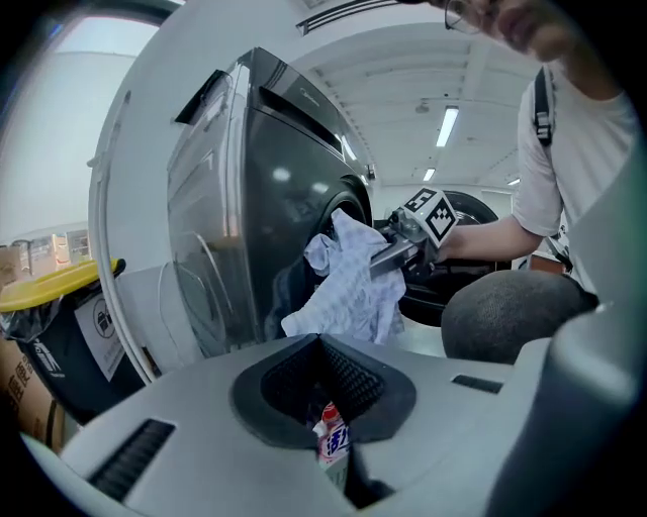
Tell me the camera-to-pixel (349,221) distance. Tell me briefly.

About 9.7 inches.

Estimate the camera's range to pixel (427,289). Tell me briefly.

Somewhere near 16.9 inches.

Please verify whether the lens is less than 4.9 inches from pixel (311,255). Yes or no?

No

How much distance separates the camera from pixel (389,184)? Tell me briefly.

That's 198.5 inches.

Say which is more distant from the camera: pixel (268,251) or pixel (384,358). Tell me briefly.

That would be pixel (268,251).

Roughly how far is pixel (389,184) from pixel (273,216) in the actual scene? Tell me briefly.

It comes to 245.0 inches.

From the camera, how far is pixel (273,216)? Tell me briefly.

6.0 inches, roughly.

